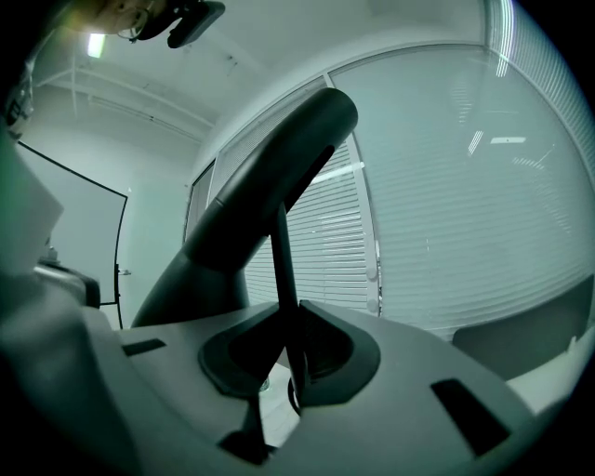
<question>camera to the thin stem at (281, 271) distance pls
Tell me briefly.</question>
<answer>100 mm from the camera.</answer>
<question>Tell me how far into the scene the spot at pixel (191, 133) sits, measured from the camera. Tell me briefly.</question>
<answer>Approximately 1851 mm.</answer>
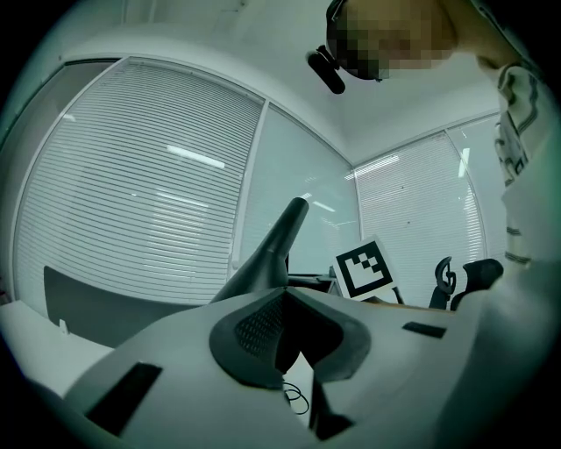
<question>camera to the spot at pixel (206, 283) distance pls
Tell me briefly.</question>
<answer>474 mm from the camera.</answer>
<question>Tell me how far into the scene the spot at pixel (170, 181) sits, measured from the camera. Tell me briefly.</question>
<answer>Approximately 449 mm.</answer>
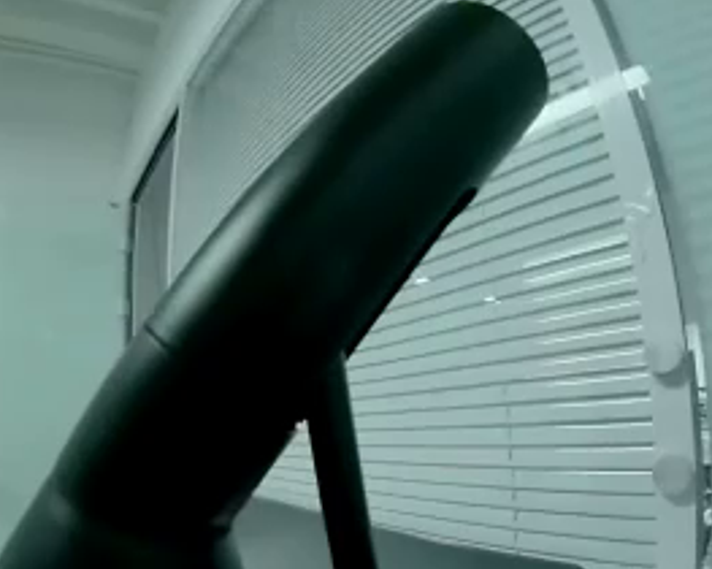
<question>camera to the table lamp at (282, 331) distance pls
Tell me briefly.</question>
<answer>87 mm from the camera.</answer>
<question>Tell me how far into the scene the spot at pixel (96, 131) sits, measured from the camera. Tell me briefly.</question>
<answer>Approximately 2338 mm.</answer>
